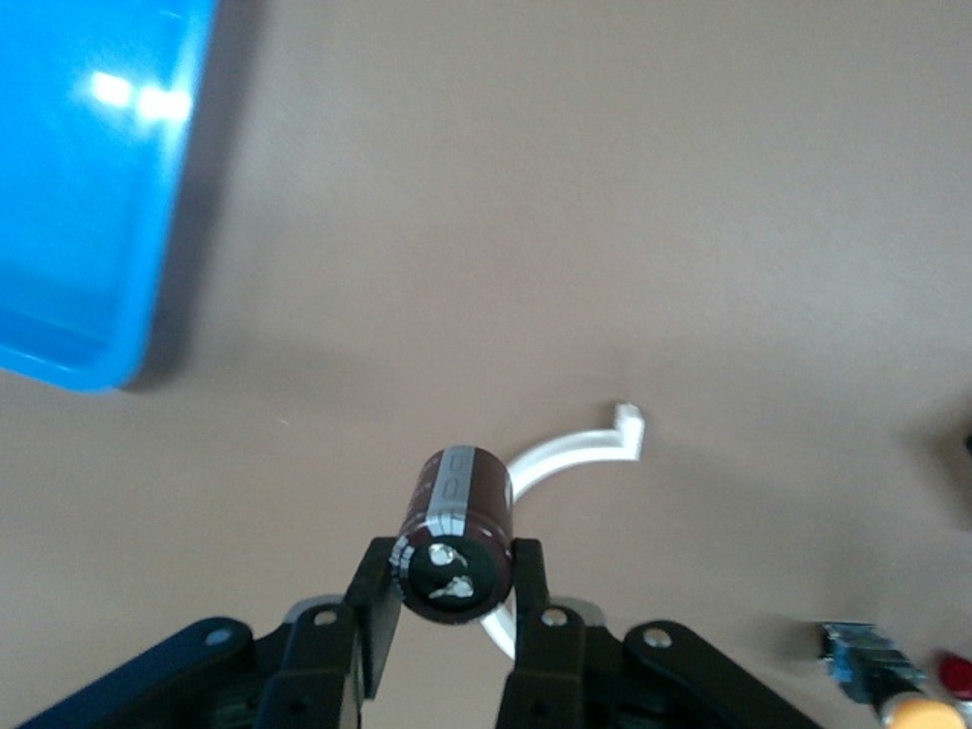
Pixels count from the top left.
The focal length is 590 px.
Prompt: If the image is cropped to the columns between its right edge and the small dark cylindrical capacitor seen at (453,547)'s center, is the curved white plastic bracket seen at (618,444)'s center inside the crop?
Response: yes

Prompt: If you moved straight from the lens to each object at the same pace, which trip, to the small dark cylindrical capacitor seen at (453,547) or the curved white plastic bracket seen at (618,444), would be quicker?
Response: the small dark cylindrical capacitor

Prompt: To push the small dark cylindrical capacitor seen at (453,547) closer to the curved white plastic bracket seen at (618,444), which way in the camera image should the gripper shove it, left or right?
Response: right

